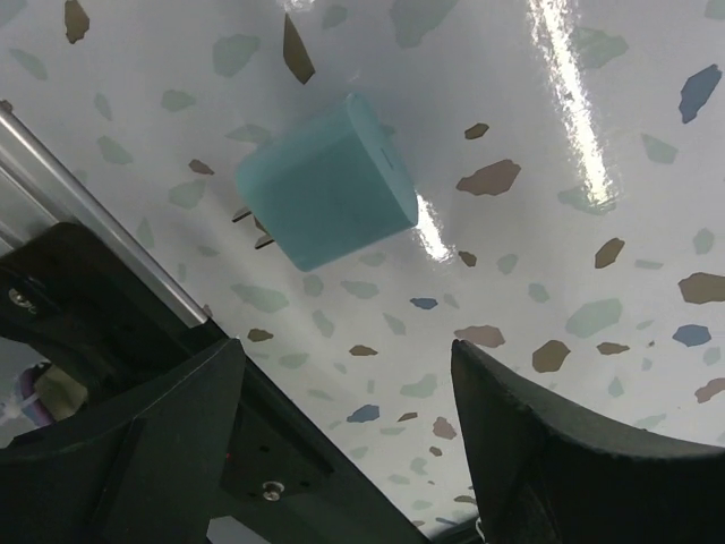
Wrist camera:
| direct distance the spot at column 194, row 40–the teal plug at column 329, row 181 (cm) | 6.0 |
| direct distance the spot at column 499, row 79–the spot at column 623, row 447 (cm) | 10.6 |
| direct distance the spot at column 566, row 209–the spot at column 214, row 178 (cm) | 12.5 |
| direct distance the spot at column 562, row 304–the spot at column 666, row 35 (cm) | 9.8 |
